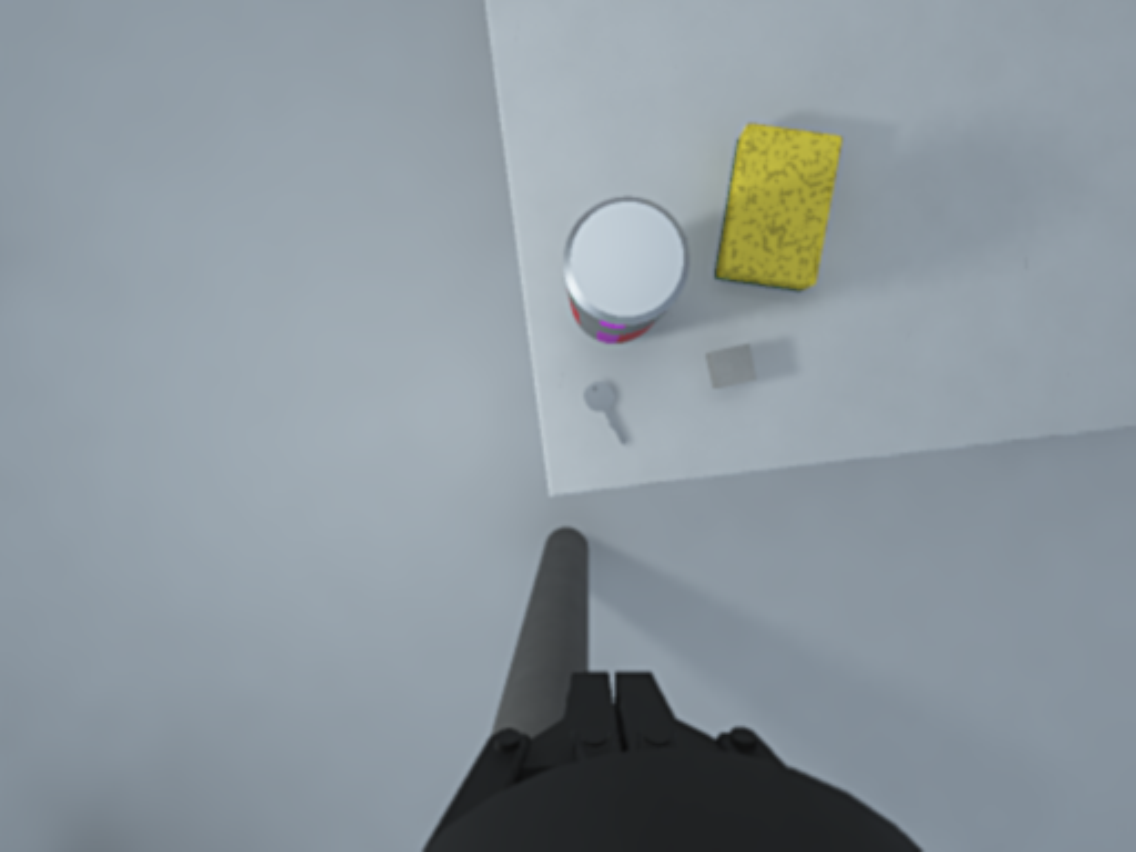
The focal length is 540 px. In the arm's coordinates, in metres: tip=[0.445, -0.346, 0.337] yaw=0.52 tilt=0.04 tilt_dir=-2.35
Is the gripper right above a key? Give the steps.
Key: pixel (604, 404)
Going straight down, the gripper lands at: (595, 483)
Error right in the picture ≈ 0.007 m
Error up in the picture ≈ 0.059 m
Picture right, in the arm's axes = (cos(yaw), sin(yaw)) = (cos(0.52), sin(0.52)) = (0.868, 0.497)
Picture up, in the arm's axes = (-sin(yaw), cos(yaw)) = (-0.497, 0.868)
Move = error right · picture right + error up · picture up = 0.007 · (0.868, 0.497) + 0.059 · (-0.497, 0.868) = (-0.023, 0.055) m
New position = tip + move = (0.445, -0.346) + (-0.023, 0.055) = (0.422, -0.291) m
Distance to move = √((-0.023)² + 0.055²) = 0.060 m
Lined up (within 0.02 m)? 0.060 ≥ 0.02, so no
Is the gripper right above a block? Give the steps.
Block: pixel (731, 367)
Going straight down, the gripper lands at: (595, 483)
Error right in the picture ≈ 0.095 m
Error up in the picture ≈ 0.086 m
Picture right, in the arm's axes = (cos(yaw), sin(yaw)) = (cos(0.52), sin(0.52)) = (0.868, 0.497)
Picture up, in the arm's axes = (-sin(yaw), cos(yaw)) = (-0.497, 0.868)
Move = error right · picture right + error up · picture up = 0.095 · (0.868, 0.497) + 0.086 · (-0.497, 0.868) = (0.040, 0.122) m
New position = tip + move = (0.445, -0.346) + (0.040, 0.122) = (0.485, -0.224) m
Distance to move = √(0.040² + 0.122²) = 0.128 m
Lined up (within 0.02 m)? 0.128 ≥ 0.02, so no
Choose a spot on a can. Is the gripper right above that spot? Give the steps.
Can: pixel (624, 267)
Going straight down, the gripper lands at: (595, 483)
Error right in the picture ≈ 0.014 m
Error up in the picture ≈ 0.133 m
Picture right, in the arm's axes = (cos(yaw), sin(yaw)) = (cos(0.52), sin(0.52)) = (0.868, 0.497)
Picture up, in the arm's axes = (-sin(yaw), cos(yaw)) = (-0.497, 0.868)
Move = error right · picture right + error up · picture up = 0.014 · (0.868, 0.497) + 0.133 · (-0.497, 0.868) = (-0.054, 0.122) m
New position = tip + move = (0.445, -0.346) + (-0.054, 0.122) = (0.391, -0.224) m
Distance to move = √((-0.054)² + 0.122²) = 0.133 m
Lined up (within 0.02 m)? 0.133 ≥ 0.02, so no
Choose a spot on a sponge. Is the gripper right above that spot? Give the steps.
Sponge: pixel (777, 207)
Going straight down, the gripper lands at: (595, 483)
Error right in the picture ≈ 0.125 m
Error up in the picture ≈ 0.194 m
Picture right, in the arm's axes = (cos(yaw), sin(yaw)) = (cos(0.52), sin(0.52)) = (0.868, 0.497)
Picture up, in the arm's axes = (-sin(yaw), cos(yaw)) = (-0.497, 0.868)
Move = error right · picture right + error up · picture up = 0.125 · (0.868, 0.497) + 0.194 · (-0.497, 0.868) = (0.012, 0.231) m
New position = tip + move = (0.445, -0.346) + (0.012, 0.231) = (0.457, -0.115) m
Distance to move = √(0.012² + 0.231²) = 0.231 m
Lined up (within 0.02 m)? 0.231 ≥ 0.02, so no
